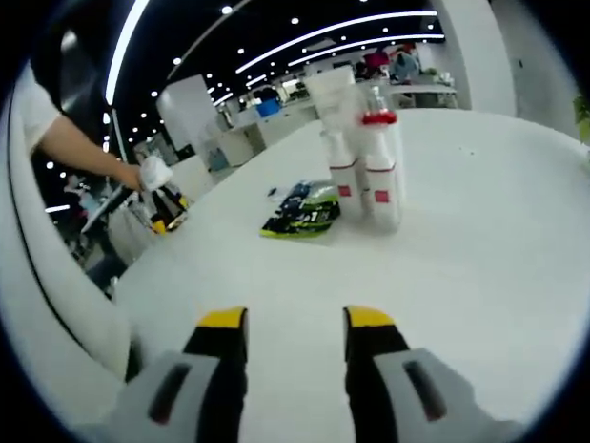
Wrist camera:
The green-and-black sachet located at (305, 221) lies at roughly 28.8 cm from the camera.
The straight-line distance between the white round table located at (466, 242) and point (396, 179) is 10.8 cm.
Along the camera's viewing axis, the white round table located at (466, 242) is 15.5 cm out.
